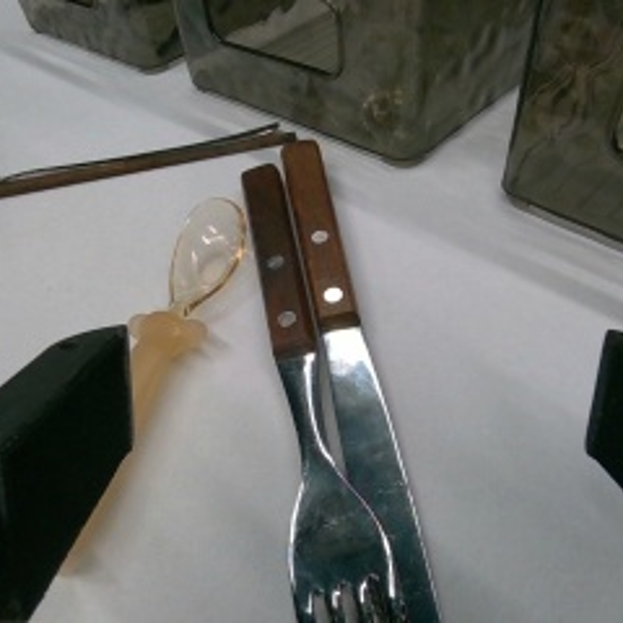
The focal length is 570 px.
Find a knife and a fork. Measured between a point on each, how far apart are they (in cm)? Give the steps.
Knife: pixel (369, 447), depth ~ 14.9 cm
Fork: pixel (338, 551), depth ~ 13.1 cm
Offset in the image plane ~ 2.2 cm
Depth offset = 14.9 - 13.1 = 1.8 cm
Total distance = sqrt(offset in the image plane**2 + depth offset**2) = sqrt(2.2**2 + 1.8**2) = 2.8 cm
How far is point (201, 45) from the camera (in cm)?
28.0
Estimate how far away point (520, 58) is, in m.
0.259
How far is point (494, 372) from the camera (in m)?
0.162
